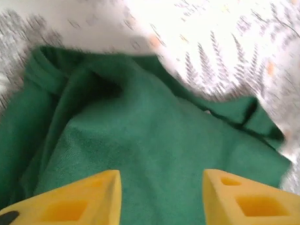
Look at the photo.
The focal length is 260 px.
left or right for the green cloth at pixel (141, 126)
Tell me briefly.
Relative to my fingers, the green cloth at pixel (141, 126) is on my left.
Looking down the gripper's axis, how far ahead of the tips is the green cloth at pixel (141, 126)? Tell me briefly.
To be level with the green cloth at pixel (141, 126), the gripper must still advance 63mm.
